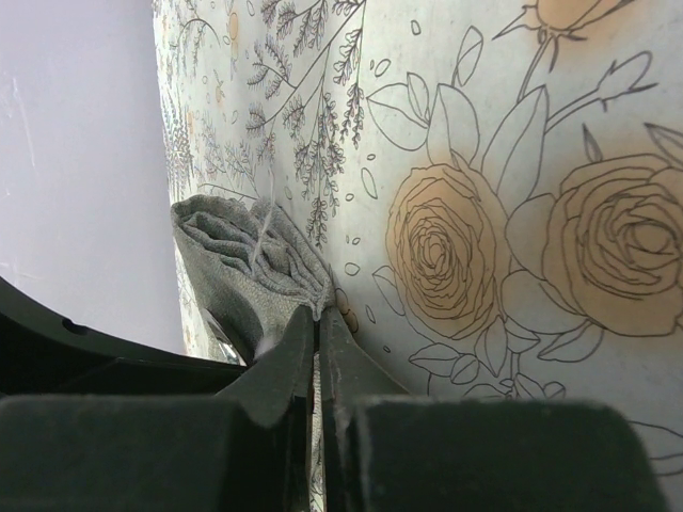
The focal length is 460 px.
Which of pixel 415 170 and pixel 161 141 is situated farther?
pixel 161 141

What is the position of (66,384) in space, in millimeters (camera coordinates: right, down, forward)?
(-90, 42, 146)

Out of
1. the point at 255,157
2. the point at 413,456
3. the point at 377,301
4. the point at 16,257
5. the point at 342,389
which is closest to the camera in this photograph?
the point at 413,456

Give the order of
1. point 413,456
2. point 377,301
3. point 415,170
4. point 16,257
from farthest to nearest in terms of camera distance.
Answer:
point 16,257
point 377,301
point 415,170
point 413,456

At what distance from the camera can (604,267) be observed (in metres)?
0.070

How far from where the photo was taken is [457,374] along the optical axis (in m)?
0.103

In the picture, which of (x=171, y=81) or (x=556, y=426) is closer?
(x=556, y=426)

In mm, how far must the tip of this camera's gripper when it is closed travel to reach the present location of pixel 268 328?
24

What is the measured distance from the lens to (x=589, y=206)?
0.071 m

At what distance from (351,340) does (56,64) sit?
43.0 centimetres

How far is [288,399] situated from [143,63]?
1.469 ft

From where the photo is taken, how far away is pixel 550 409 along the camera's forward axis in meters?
0.033

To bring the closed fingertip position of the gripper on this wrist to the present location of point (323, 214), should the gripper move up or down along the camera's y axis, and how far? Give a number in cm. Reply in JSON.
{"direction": "up", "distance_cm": 3.3}

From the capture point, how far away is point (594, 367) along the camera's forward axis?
2.90 inches

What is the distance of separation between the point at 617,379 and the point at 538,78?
0.048 m

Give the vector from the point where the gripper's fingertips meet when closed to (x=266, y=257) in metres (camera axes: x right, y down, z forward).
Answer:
(-0.019, -0.019, 0.013)

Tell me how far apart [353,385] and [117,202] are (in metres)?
0.440

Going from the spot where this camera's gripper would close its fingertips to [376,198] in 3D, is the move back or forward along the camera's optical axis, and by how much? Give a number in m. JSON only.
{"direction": "back", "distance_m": 0.028}

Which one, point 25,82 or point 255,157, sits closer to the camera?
point 255,157

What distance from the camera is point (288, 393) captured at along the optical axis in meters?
0.079

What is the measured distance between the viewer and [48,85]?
1.310 feet

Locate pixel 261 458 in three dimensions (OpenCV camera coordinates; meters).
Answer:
(-0.008, 0.019, 0.043)

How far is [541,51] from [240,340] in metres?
0.148

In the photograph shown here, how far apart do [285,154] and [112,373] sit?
98mm

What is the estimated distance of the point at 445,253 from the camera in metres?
0.101

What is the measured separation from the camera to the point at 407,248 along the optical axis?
113 mm

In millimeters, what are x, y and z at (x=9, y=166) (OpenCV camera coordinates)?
(-301, -81, 401)
